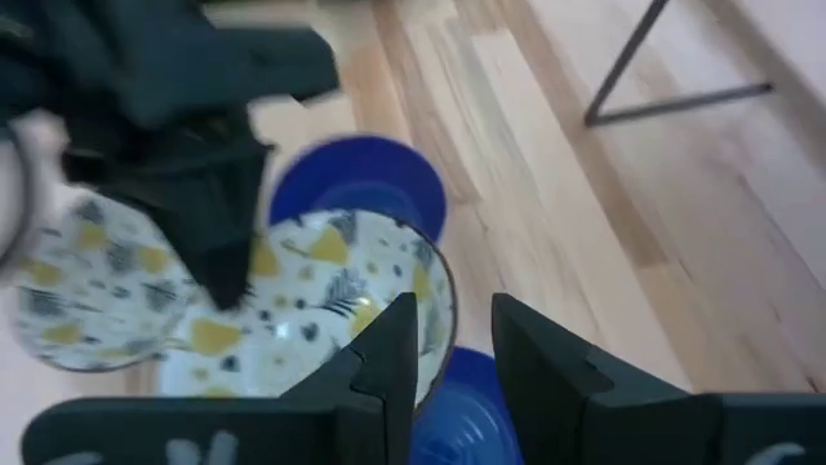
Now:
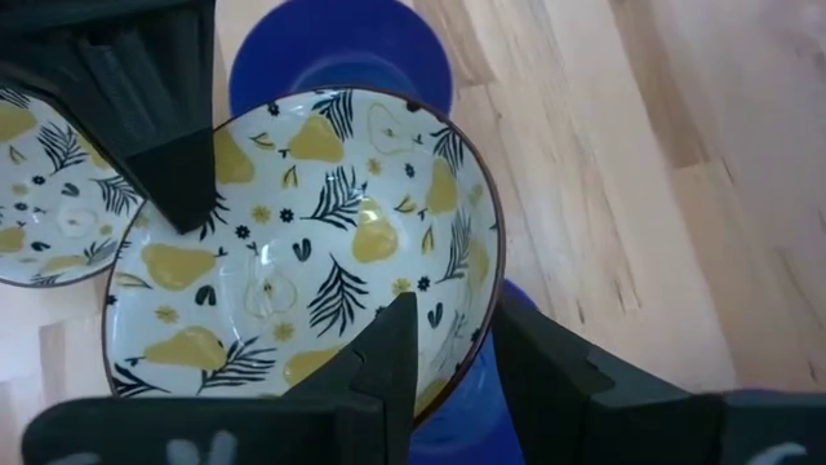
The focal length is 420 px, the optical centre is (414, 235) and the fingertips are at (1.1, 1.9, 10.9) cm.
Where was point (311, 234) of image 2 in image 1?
[318, 320]
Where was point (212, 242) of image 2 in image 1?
[240, 321]
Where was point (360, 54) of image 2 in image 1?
[374, 184]
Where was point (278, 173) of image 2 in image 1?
[297, 270]
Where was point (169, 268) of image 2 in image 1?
[207, 337]
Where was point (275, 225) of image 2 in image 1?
[290, 311]
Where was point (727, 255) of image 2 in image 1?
[696, 341]
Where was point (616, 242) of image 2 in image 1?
[594, 328]
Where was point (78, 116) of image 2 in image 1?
[167, 224]
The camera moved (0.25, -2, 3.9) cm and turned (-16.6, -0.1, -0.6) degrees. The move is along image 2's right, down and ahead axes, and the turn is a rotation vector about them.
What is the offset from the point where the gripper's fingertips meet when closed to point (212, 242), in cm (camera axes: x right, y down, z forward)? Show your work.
Same point in image 1: (240, 321)
Lens distortion: small
Corrected for the turn = (240, 321) rotated by (16.6, 0.1, 0.6) degrees = (243, 196)
Shift in y = 196 - 242 = -46 px
Pixels from centre = 196 - 235 = -39 px
Depth = (focal length * move down - pixels from centre * move ahead) / shift = (420 * (-2) - (-39) * 3.9) / (-46) = (-840 - (-152.1)) / (-46) = -687.9 / (-46) = 15.0 cm
Right of the camera = (x - centre x) * depth / focal length = (212 - 414) * 15.0 / 420 = -7.2 cm
Down from the camera = (y - centre y) * depth / focal length = (242 - 235) * 15.0 / 420 = 0.2 cm
Offset = (right, down, depth) - fingertips = (-7.2, 0.2, 15.0) - (1.1, 1.9, 10.9) = (-8.3, -1.7, 4.1) cm
Between the fingers? no
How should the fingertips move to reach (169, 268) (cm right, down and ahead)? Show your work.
Same point in image 1: (207, 337)
Lens distortion: small
Corrected for the turn = (207, 337) rotated by (16.6, 0.1, 0.6) degrees = (213, 211)
Shift in y = 211 - 268 = -57 px
Pixels from centre = 211 - 235 = -24 px
Depth = (focal length * move down - pixels from centre * move ahead) / shift = (420 * (-2) - (-24) * 3.9) / (-57) = (-840 - (-93.6)) / (-57) = -746.4 / (-57) = 13.1 cm
Right of the camera = (x - centre x) * depth / focal length = (169 - 414) * 13.1 / 420 = -7.6 cm
Down from the camera = (y - centre y) * depth / focal length = (268 - 235) * 13.1 / 420 = 1.0 cm
Offset = (right, down, depth) - fingertips = (-7.6, 1.0, 13.1) - (1.1, 1.9, 10.9) = (-8.7, -0.9, 2.2) cm
Between the fingers? no
